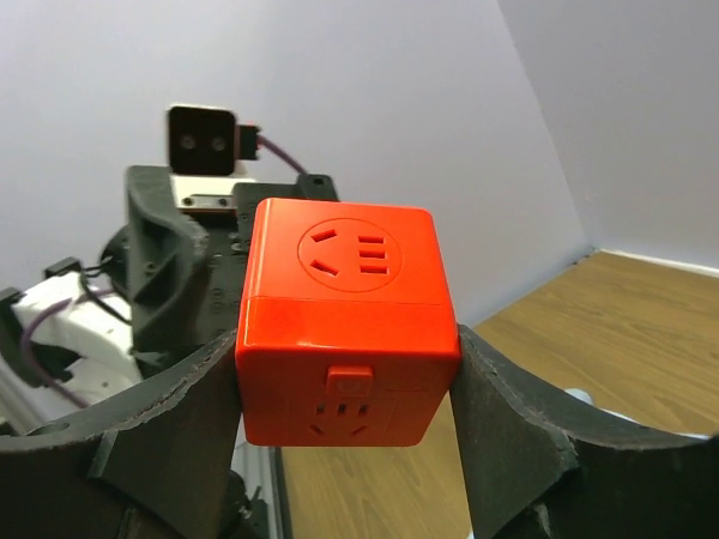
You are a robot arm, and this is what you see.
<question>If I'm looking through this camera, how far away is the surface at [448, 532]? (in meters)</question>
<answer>0.511 meters.</answer>
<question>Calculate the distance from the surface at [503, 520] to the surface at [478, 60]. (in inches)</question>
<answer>35.2 inches.</answer>
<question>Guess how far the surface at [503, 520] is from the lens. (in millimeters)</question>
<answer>89 millimeters.</answer>
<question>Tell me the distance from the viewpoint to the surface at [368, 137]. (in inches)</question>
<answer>32.8 inches.</answer>
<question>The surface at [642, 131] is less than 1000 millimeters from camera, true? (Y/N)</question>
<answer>Y.</answer>
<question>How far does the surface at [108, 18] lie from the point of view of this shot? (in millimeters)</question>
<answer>694 millimeters.</answer>
